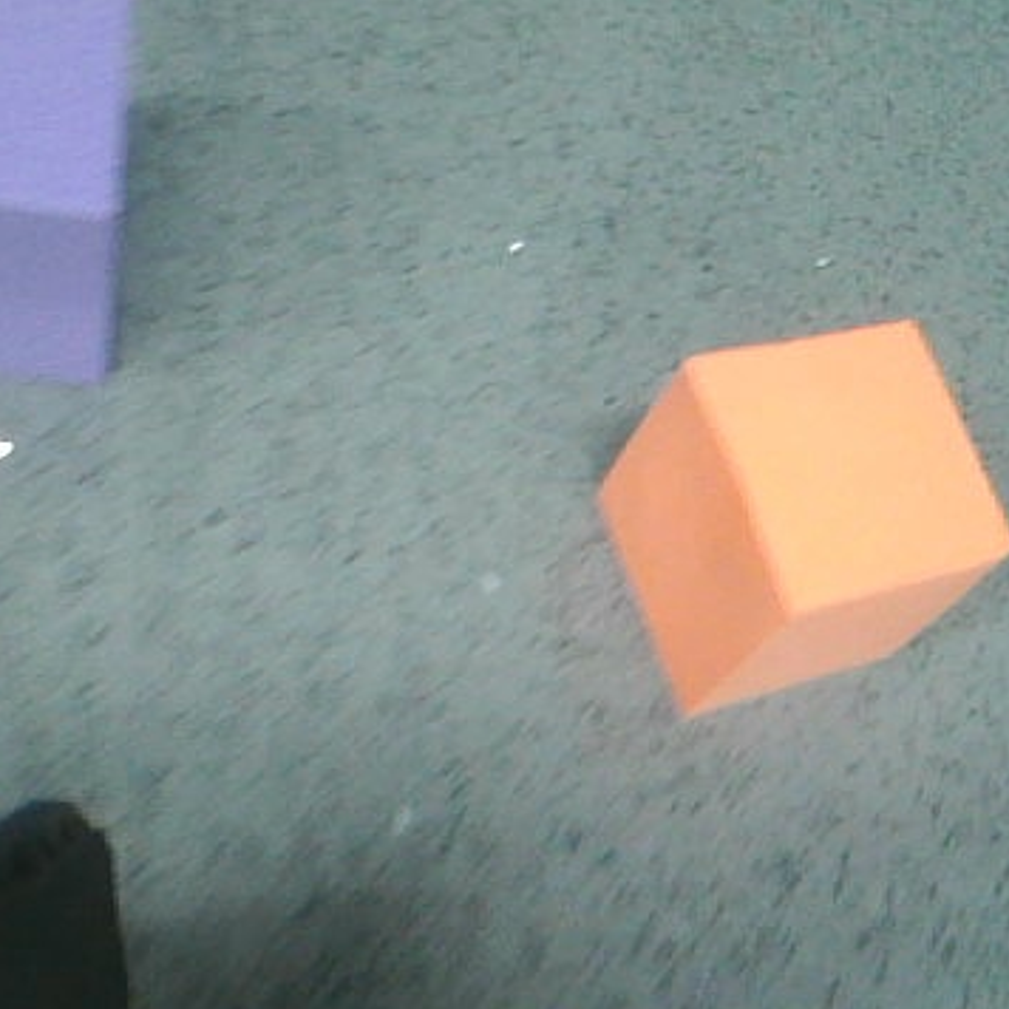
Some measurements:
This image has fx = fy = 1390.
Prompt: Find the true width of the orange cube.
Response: Best guess: 3.3 inches.

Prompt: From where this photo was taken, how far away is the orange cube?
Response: It's about 11.1 inches away.

